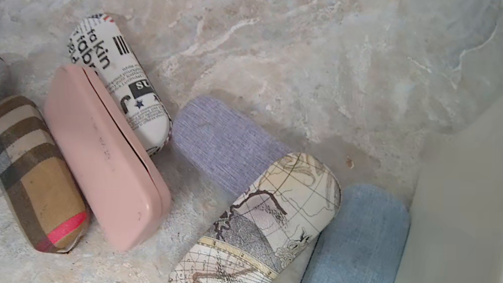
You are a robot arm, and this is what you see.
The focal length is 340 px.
<question>If the photo were mistakenly rotated 180 degrees and then flipped top-to-bottom, which side of centre would the pink case at 121,183 be on, left or right?</question>
<answer>right</answer>
<question>If you push the pink case at 121,183 toward the centre of the photo, on which side of it are you, left or right?</question>
<answer>left</answer>
